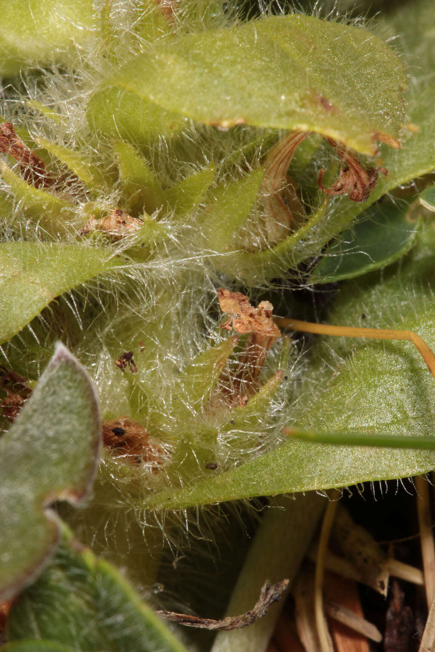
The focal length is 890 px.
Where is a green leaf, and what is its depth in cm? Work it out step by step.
Pixel: (278, 79)
Edges: (122, 68), (403, 86)
Apparent span = sqrt((403 - 122)^2 + (86 - 68)^2) = 282 px
Physical span ≈ 1.5 cm
Distance from the camera = focal length * physical span / apparent span = 890 * 1.5 / 282 = 4.7 cm
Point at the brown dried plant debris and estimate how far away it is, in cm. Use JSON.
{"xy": [234, 620], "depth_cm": 5.4}
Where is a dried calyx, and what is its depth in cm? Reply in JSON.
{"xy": [253, 341], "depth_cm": 5.8}
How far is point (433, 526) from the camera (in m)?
0.063
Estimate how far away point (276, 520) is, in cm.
6.2
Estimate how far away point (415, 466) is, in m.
0.053
